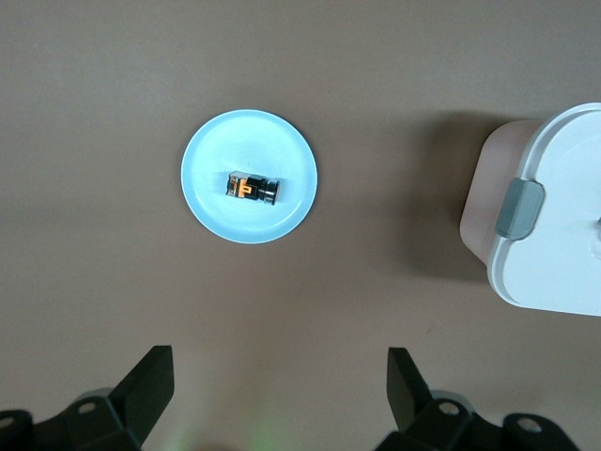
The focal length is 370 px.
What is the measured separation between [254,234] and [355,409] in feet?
1.267

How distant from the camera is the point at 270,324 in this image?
0.596m

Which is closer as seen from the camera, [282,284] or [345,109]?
[345,109]

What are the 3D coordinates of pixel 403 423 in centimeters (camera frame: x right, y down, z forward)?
(3.3, 6.4, 12.0)

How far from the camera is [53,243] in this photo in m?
0.531

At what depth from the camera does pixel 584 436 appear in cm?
72.2

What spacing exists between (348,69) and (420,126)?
0.413 feet

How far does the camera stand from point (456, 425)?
97 millimetres

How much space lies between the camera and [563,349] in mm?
648

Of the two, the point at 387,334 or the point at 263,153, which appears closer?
the point at 263,153

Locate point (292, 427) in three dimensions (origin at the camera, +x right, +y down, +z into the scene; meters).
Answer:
(-0.020, 0.368, 0.671)

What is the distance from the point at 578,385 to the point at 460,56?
63.9 centimetres

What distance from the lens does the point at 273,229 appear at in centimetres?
53.3

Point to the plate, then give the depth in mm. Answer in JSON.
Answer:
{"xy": [249, 141], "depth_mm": 494}

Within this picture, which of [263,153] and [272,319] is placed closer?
[263,153]

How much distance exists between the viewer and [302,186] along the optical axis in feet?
1.693

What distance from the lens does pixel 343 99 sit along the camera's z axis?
490 mm

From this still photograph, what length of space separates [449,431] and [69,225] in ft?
1.883
